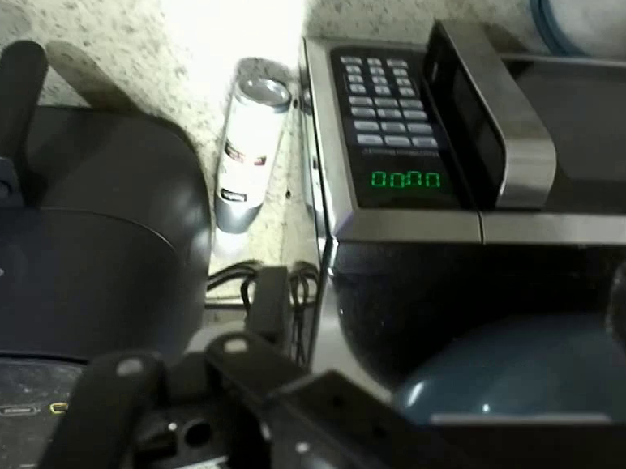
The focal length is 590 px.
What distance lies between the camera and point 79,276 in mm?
423

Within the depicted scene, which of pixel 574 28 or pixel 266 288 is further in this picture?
pixel 574 28

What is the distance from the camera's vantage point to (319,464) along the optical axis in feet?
0.304

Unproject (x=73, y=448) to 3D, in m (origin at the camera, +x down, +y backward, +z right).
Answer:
(0.032, -0.090, -0.035)

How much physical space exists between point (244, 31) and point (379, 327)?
1.004 ft

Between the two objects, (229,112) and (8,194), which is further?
(229,112)

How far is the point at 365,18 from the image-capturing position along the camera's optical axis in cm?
53.8

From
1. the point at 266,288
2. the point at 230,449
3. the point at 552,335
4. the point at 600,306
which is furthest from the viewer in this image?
the point at 600,306

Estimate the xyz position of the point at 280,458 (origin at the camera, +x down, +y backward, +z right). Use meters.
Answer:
(0.037, -0.098, -0.005)

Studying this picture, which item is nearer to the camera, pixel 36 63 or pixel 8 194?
pixel 8 194

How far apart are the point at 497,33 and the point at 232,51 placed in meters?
0.249

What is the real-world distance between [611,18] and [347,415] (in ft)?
1.845

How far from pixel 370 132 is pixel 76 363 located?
0.245m

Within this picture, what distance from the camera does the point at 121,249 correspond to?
1.489 feet

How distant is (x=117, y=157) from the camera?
1.709ft

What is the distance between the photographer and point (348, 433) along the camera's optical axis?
85 millimetres

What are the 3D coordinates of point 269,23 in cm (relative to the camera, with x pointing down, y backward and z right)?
(-19.0, -53.7, -3.9)

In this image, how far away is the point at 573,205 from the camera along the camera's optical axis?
377 mm

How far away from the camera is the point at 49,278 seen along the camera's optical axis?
1.367ft

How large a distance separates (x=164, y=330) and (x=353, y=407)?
37.7 centimetres

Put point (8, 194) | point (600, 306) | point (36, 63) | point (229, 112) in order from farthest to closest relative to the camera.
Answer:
point (229, 112), point (36, 63), point (8, 194), point (600, 306)

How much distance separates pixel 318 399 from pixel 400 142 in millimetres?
338

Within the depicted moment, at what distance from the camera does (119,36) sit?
0.537 meters
